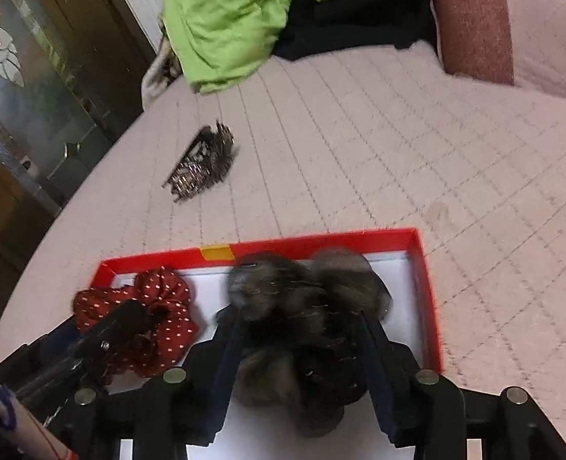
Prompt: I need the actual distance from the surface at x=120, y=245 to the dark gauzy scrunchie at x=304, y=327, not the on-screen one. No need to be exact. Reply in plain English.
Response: The 3D distance between the surface at x=120, y=245 and the dark gauzy scrunchie at x=304, y=327 comes to 0.26 meters.

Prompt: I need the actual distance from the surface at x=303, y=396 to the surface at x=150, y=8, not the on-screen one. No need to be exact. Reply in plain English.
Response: The 3D distance between the surface at x=303, y=396 and the surface at x=150, y=8 comes to 1.10 meters.

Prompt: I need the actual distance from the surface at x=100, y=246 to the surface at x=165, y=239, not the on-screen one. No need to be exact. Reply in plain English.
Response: The 3D distance between the surface at x=100, y=246 and the surface at x=165, y=239 comes to 0.11 meters.

